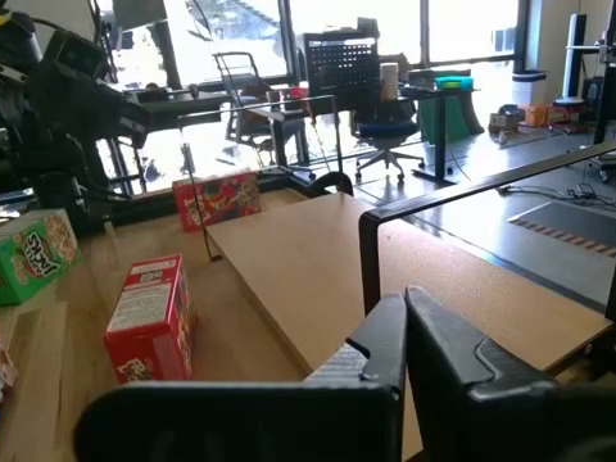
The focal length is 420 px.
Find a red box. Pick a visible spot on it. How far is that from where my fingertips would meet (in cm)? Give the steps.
Where the fingertips would meet: at (406, 303), depth ≈ 10.9 cm
Red box: at (227, 193), depth ≈ 63.8 cm
Ahead = object depth - fingertip depth = 63.8 - 10.9 = 52.9 cm
Right of the fingertips ≈ -22.3 cm
Down from the fingertips ≈ -7.9 cm
Distance = sqrt(ahead^2 + right^2 + down^2) = sqrt(52.9^2 + (-22.3)^2 + (-7.9)^2) = 57.9 cm
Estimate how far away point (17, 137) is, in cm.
54.2
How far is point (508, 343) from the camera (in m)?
0.29
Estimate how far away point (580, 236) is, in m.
2.17
